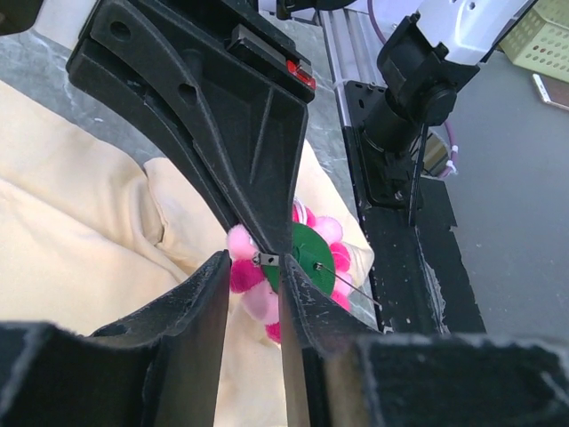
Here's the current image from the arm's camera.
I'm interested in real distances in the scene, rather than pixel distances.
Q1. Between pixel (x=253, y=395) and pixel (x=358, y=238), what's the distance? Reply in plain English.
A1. The Euclidean distance from pixel (x=253, y=395) to pixel (x=358, y=238) measures 7.3 inches.

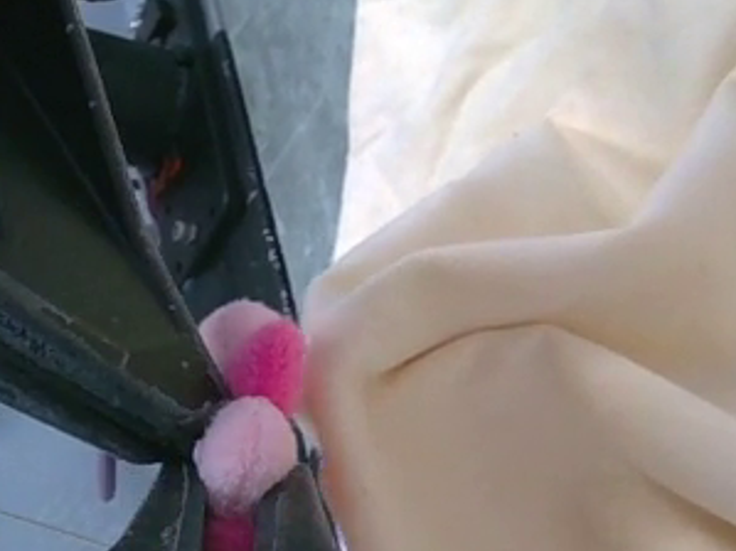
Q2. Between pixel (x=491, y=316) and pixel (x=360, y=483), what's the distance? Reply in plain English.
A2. The Euclidean distance from pixel (x=491, y=316) to pixel (x=360, y=483) measures 1.5 inches.

